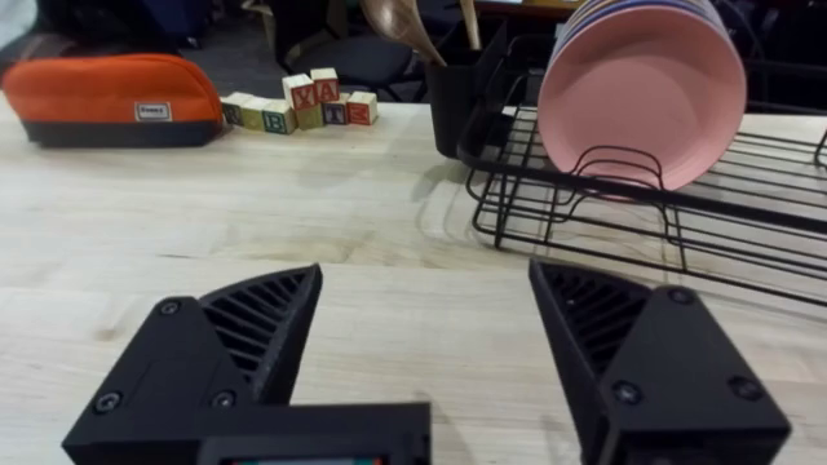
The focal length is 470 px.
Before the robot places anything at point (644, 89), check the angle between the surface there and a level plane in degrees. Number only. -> 71
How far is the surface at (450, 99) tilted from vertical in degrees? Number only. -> 4
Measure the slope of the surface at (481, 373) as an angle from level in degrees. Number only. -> 0
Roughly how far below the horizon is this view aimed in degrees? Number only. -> 41
